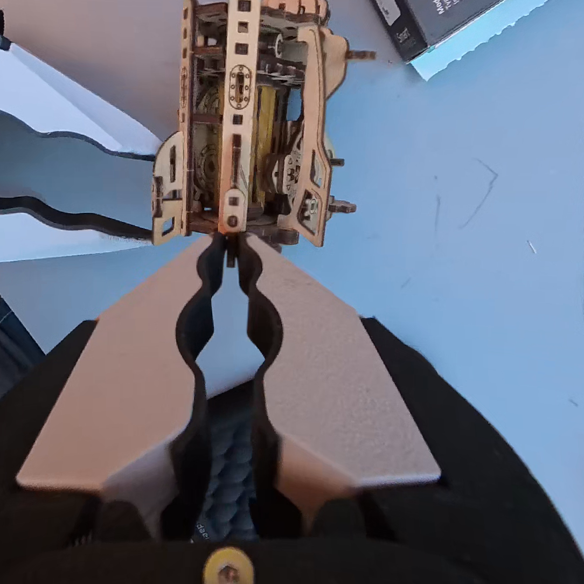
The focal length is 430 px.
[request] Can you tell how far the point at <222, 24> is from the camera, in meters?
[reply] 0.146 m.
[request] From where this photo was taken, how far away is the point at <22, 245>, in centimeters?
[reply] It's about 14.5 cm away.
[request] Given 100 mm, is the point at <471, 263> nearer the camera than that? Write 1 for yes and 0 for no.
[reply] 0
